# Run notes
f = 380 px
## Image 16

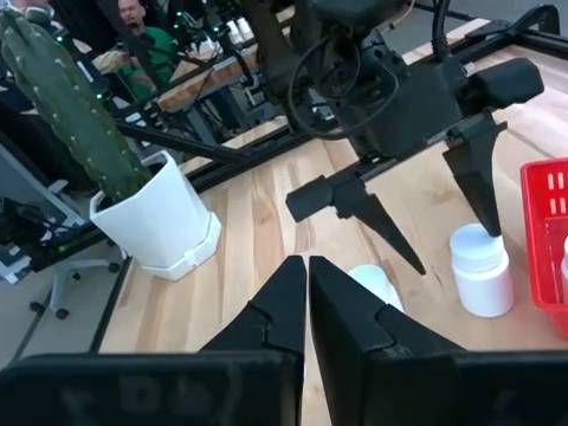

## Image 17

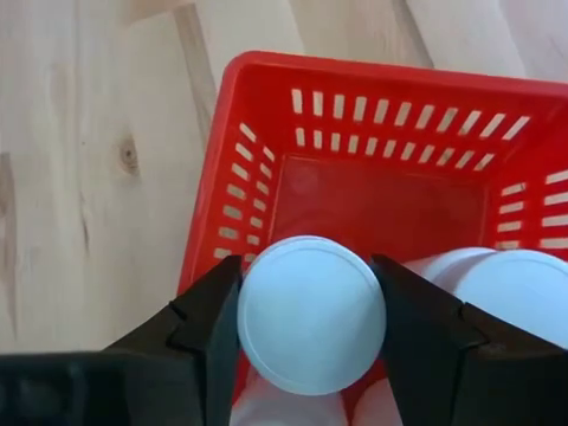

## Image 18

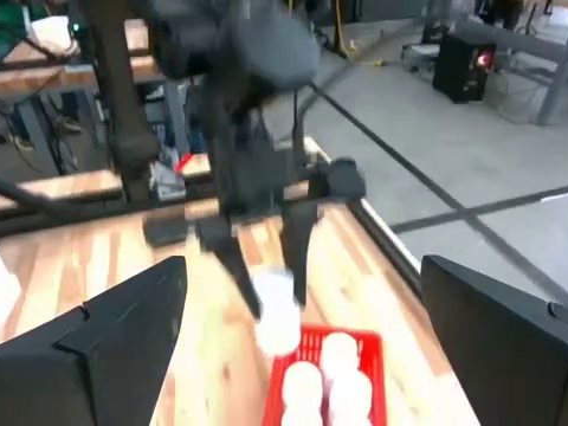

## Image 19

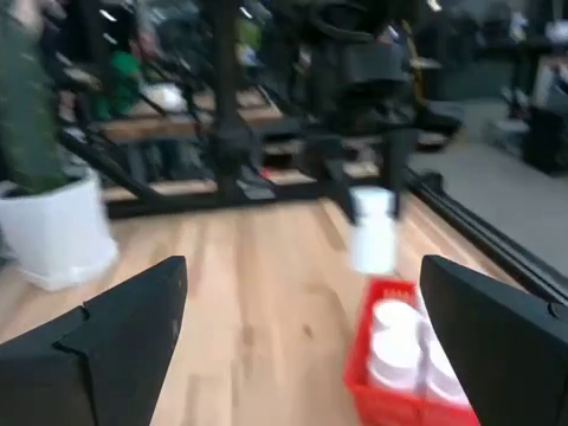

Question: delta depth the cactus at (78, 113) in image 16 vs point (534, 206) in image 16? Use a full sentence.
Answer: The cactus at (78, 113) in image 16 is farther from the camera than point (534, 206) in image 16 by 11.5 centimetres.

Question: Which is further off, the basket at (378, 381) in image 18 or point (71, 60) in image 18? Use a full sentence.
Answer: In terms of distance to the camera, between the basket at (378, 381) in image 18 and point (71, 60) in image 18 the larger belongs to point (71, 60) in image 18.

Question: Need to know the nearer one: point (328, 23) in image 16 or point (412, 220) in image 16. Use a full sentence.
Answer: Weighing point (328, 23) in image 16 against point (412, 220) in image 16 for camera distance, the nearer is point (328, 23) in image 16.

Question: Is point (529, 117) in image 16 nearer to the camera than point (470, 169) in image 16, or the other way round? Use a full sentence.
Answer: Between point (470, 169) in image 16 and point (529, 117) in image 16, the one more in the foreground is point (470, 169) in image 16.

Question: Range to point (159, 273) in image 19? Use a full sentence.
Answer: Point (159, 273) in image 19 has a depth from the camera of 9.2 centimetres.

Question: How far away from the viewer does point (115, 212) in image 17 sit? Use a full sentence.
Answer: The z-distance from the camera to point (115, 212) in image 17 is 17.6 centimetres.

